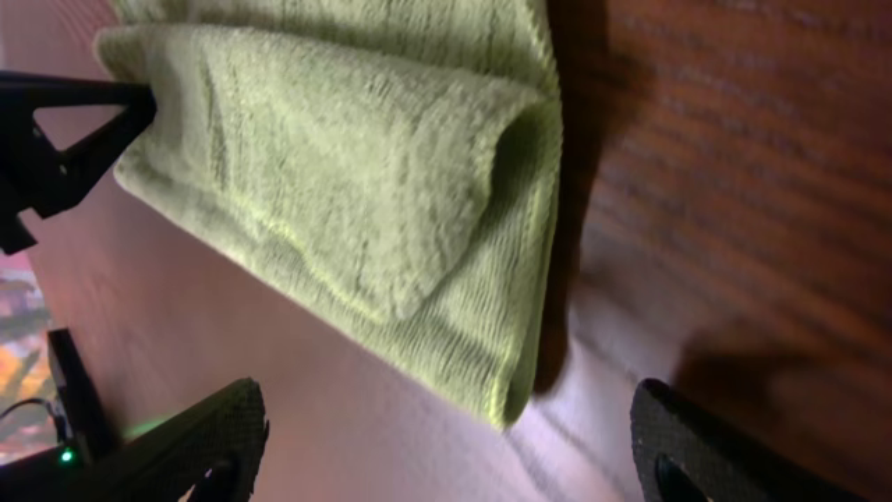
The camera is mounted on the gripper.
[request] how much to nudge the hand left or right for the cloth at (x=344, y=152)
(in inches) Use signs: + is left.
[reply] +1.1
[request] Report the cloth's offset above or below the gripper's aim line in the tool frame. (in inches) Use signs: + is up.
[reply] +1.6
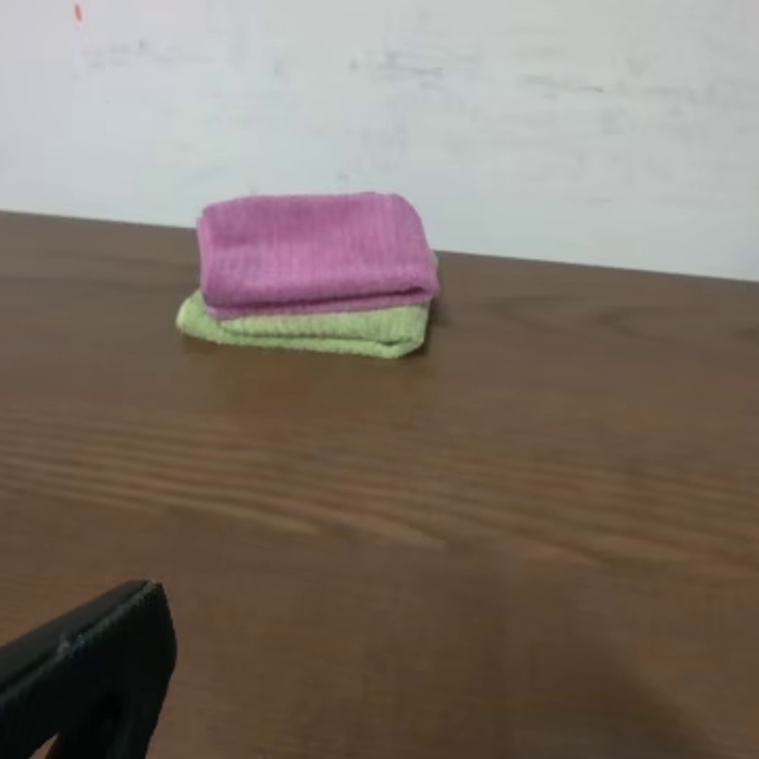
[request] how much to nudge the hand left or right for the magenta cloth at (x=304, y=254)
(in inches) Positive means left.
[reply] +4.7
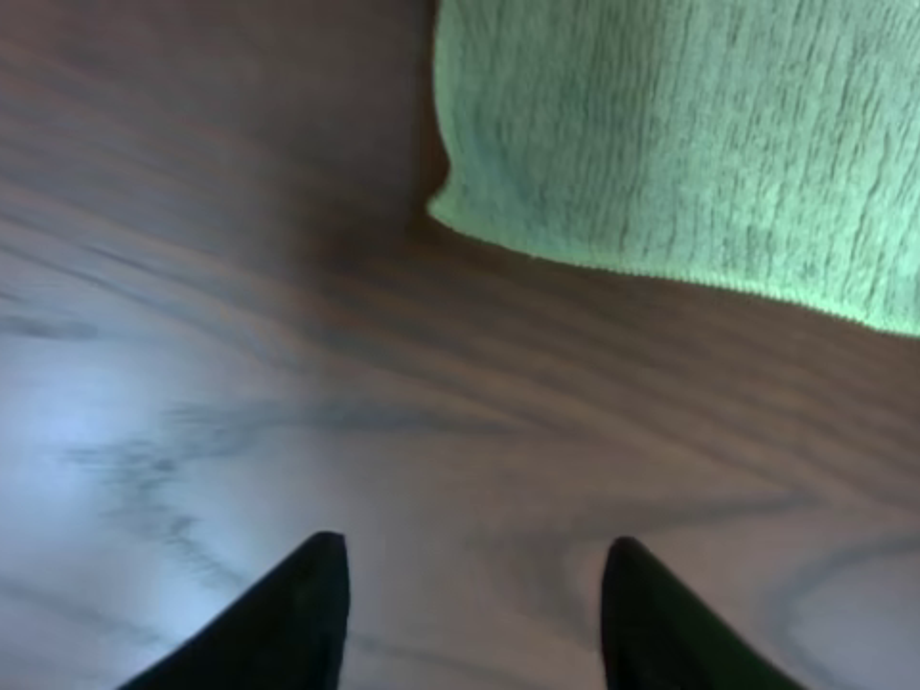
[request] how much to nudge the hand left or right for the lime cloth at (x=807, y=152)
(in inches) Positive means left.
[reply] -4.0
